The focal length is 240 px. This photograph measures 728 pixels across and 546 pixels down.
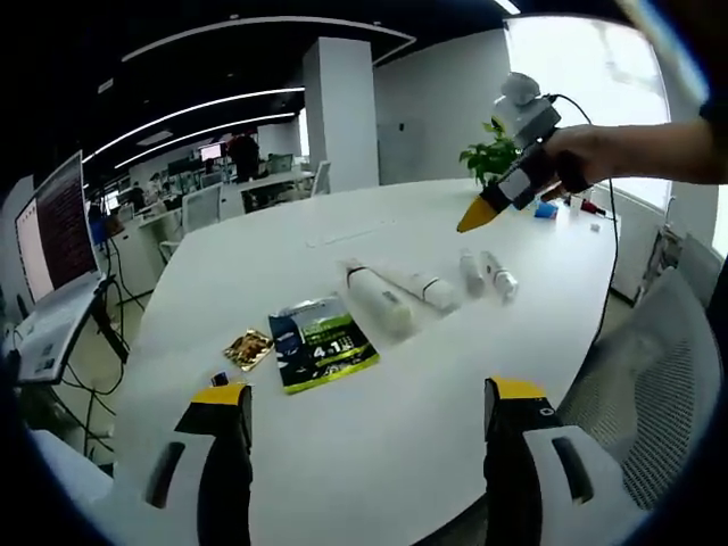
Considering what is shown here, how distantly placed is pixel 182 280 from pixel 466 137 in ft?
10.02

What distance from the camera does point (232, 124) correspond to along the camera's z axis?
4.49 meters

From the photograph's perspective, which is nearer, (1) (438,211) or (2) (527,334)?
(2) (527,334)

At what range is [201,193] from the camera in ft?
4.45

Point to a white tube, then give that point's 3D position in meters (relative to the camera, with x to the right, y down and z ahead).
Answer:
(416, 288), at (0.074, 0.024, 0.367)

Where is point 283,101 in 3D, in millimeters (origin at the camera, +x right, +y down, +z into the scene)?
(-2153, -4324, 4678)

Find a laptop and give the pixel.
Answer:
(46,273)

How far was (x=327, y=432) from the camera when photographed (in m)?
0.19

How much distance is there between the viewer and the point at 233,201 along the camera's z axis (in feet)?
6.49

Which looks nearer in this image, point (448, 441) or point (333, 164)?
point (448, 441)

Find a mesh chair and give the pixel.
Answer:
(648, 387)

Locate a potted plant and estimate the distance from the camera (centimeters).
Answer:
(493,159), 85.2 centimeters

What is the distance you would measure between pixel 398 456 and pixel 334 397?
0.09 m

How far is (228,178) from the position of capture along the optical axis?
2.96 m

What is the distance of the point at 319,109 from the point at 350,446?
3.24 metres

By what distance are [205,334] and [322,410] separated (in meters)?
0.24

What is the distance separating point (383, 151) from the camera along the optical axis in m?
3.80

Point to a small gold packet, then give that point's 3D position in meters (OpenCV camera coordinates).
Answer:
(248,353), at (-0.163, 0.108, 0.284)

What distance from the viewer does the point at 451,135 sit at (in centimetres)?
260.7

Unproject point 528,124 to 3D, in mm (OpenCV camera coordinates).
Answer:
(163, -152, 171)

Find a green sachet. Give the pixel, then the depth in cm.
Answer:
(322,348), 29.1 cm

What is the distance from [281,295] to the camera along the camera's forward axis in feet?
1.33

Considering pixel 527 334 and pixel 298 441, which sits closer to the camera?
pixel 298 441
